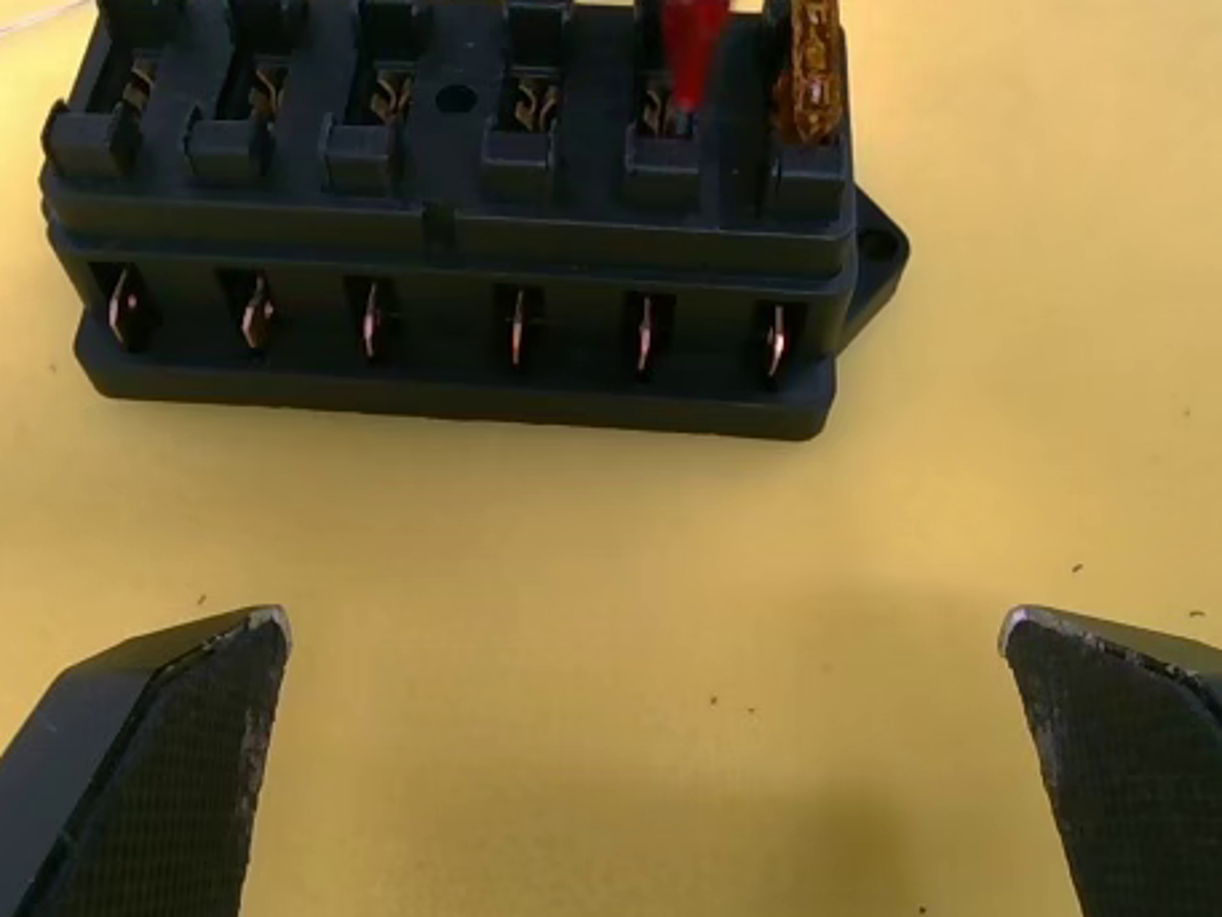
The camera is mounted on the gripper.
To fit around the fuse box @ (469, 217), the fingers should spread 47 mm.
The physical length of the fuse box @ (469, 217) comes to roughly 96 mm.
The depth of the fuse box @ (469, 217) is 107 mm.
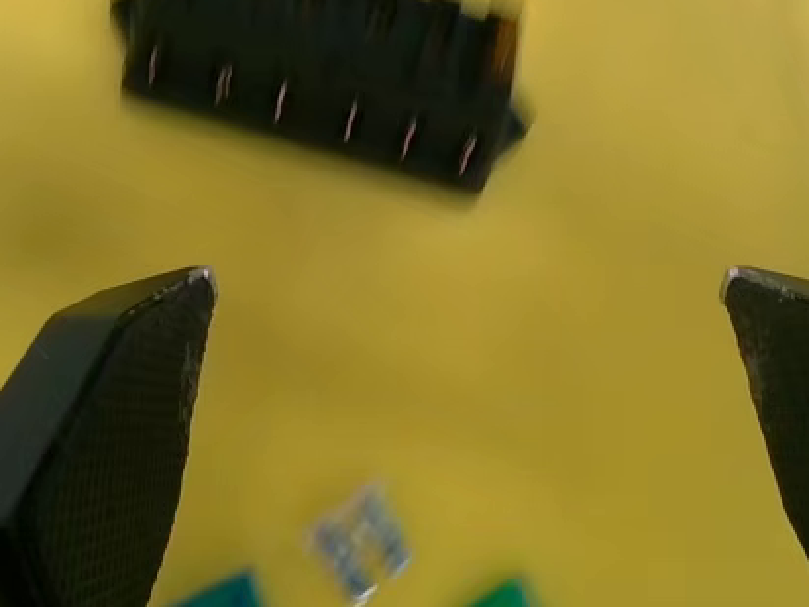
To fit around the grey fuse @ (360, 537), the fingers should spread 16 mm.
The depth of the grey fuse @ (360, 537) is 152 mm.
